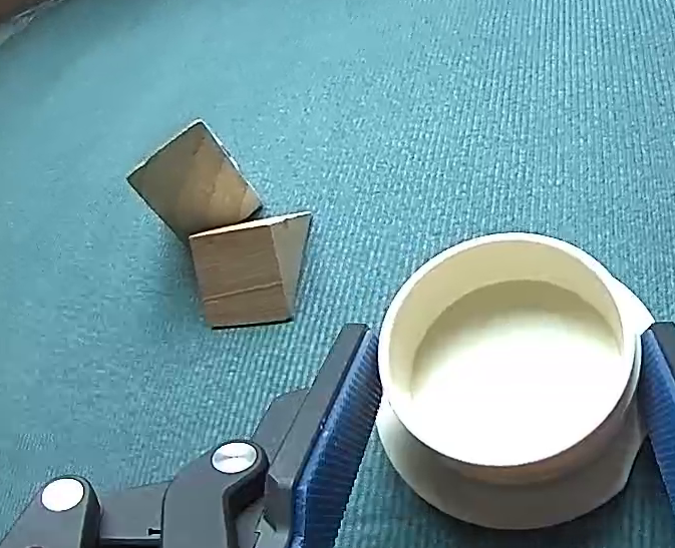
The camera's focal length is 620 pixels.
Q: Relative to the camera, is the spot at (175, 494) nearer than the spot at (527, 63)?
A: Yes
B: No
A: A
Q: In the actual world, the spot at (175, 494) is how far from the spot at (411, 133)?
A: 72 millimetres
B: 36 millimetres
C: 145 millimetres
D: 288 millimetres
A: C
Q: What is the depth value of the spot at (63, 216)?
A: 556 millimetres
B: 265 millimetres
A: B
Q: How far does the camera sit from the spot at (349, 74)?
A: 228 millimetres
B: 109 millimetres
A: A
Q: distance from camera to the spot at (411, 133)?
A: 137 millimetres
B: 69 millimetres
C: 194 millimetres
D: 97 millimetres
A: C
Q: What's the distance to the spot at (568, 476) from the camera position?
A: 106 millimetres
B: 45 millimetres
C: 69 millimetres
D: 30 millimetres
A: A
